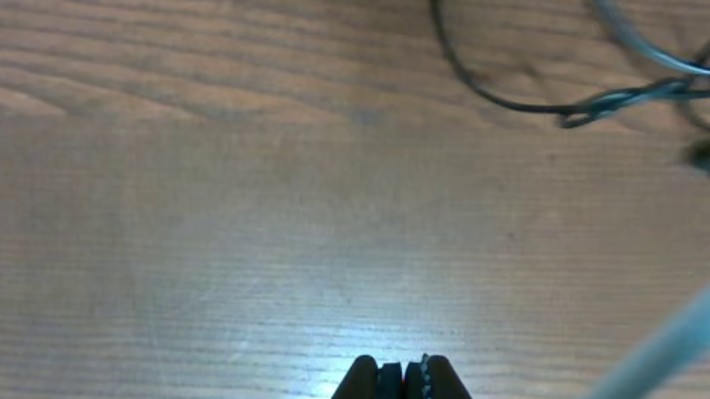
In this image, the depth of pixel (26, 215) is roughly 30 centimetres.
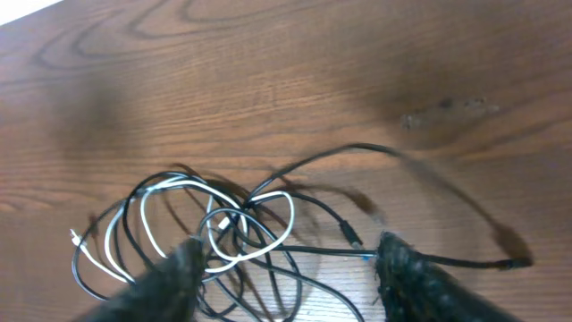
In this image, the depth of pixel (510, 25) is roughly 26 centimetres.
